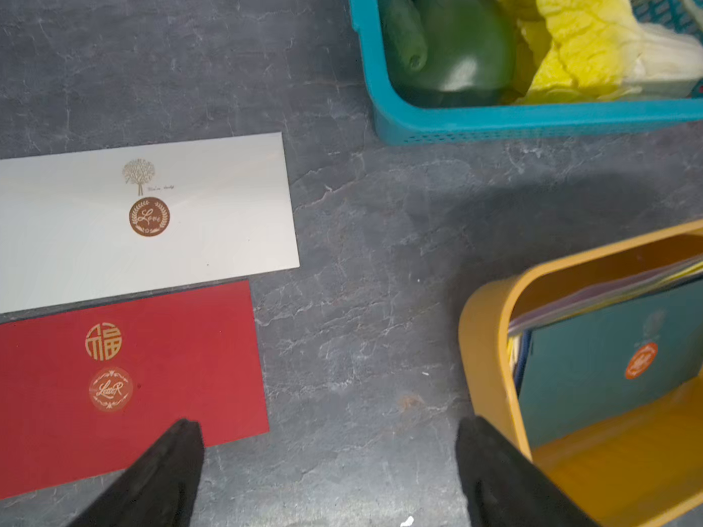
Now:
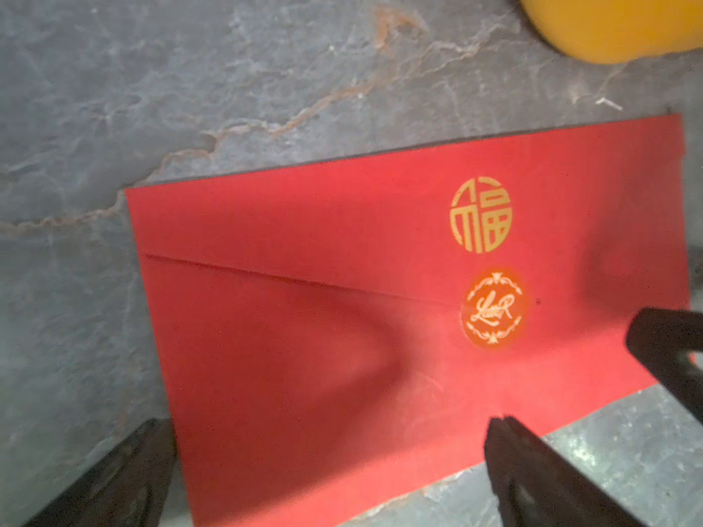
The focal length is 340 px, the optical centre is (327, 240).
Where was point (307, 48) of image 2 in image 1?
[372, 416]
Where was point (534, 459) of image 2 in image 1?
on the gripper
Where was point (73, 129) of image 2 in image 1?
[293, 452]
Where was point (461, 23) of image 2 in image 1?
[437, 398]
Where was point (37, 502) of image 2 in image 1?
out of view
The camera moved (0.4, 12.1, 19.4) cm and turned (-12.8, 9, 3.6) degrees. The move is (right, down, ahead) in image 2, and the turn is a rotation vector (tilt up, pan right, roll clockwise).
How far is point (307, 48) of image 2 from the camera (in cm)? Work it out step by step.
In image 1: (372, 416)
Lens distortion: small, but non-square pixels can throw off triangulation
Depth: about 10.2 cm
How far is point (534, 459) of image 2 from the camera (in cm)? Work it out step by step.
In image 1: it moves with the camera, so can't triangulate
Depth: about 7.5 cm
